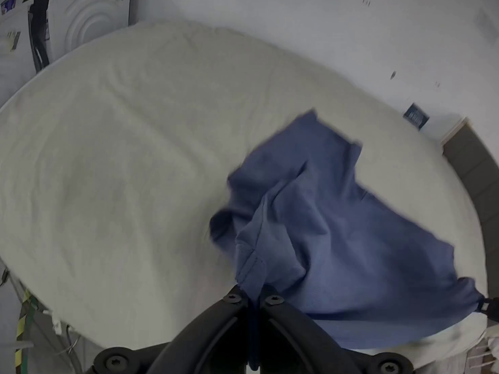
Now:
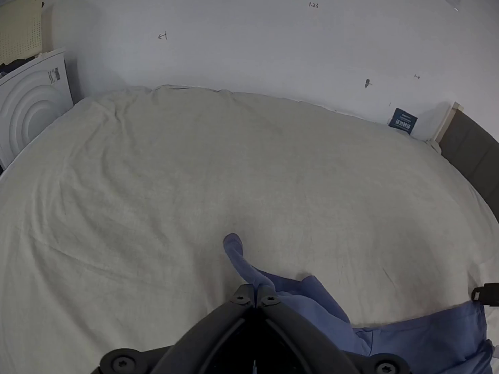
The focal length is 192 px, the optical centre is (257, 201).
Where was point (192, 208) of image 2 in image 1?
[273, 105]
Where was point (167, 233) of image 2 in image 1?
[257, 112]
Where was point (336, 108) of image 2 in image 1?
[363, 88]
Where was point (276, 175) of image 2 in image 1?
[326, 109]
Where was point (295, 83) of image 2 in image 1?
[336, 58]
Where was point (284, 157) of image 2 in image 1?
[330, 101]
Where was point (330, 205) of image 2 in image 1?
[361, 139]
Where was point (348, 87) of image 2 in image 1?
[378, 74]
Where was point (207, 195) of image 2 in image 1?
[282, 102]
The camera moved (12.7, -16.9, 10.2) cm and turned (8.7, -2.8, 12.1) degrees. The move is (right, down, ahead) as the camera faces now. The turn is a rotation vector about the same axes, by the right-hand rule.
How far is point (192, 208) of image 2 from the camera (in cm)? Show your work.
In image 1: (273, 105)
Lens distortion: too large to triangulate
Estimated depth ≈ 31.8 cm
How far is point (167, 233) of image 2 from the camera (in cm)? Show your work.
In image 1: (257, 112)
Lens distortion: too large to triangulate
Estimated depth ≈ 27.7 cm
